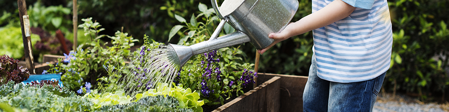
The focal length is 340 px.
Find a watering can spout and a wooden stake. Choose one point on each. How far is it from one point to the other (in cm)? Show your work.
Watering can spout: pixel (208, 46), depth ≈ 112.8 cm
Wooden stake: pixel (256, 67), depth ≈ 161.9 cm
Offset in the image plane ≈ 22.6 cm
Depth offset = 161.9 - 112.8 = 49.1 cm
Distance = √(offset in the image plane² + depth offset²) = √(22.6² + 49.1²) = 54.1 cm
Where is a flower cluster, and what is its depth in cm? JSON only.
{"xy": [209, 71], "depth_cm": 137.2}
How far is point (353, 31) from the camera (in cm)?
113.7
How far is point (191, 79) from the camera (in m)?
1.412
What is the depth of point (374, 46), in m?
1.129
